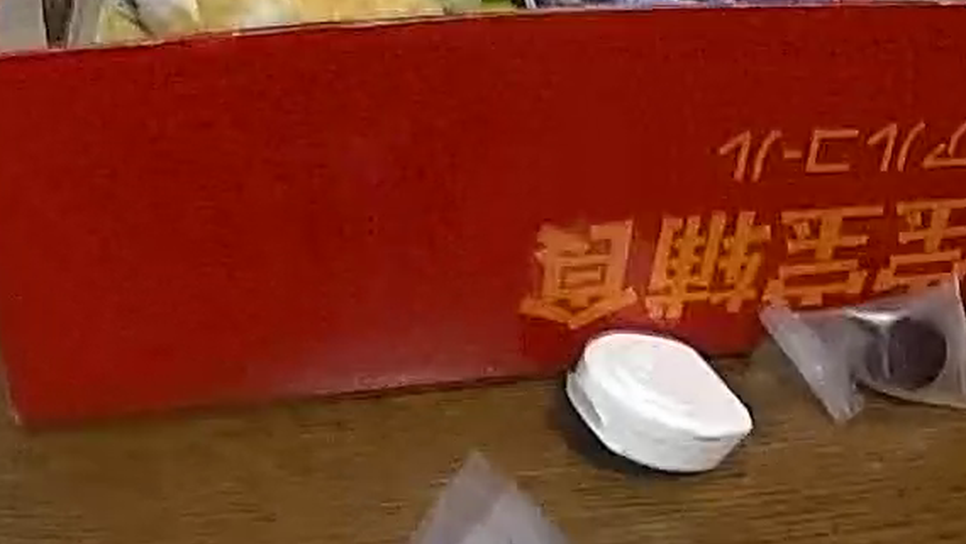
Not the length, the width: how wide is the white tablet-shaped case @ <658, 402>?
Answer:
Somewhere near 2.9 centimeters.
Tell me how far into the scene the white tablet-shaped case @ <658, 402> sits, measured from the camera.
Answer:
It's about 19.6 centimeters away.
